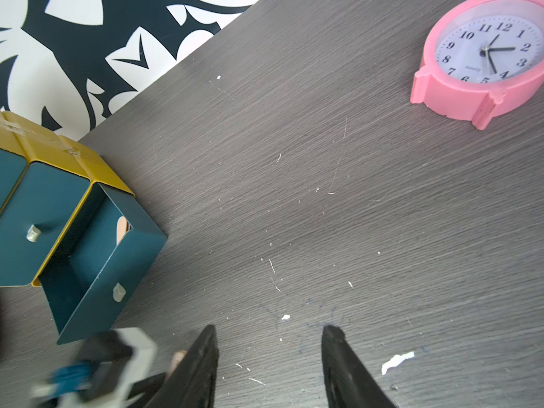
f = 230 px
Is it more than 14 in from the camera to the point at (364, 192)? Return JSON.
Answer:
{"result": false}
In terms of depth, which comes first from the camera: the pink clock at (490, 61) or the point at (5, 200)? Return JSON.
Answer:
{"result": "pink clock at (490, 61)"}
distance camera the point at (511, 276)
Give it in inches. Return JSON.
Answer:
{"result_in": 7.4}
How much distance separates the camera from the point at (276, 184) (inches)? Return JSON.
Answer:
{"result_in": 12.2}
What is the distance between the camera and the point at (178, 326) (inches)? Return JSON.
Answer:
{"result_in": 12.8}
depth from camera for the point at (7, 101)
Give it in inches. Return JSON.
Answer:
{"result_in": 20.0}
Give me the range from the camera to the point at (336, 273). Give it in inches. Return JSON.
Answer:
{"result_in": 9.8}
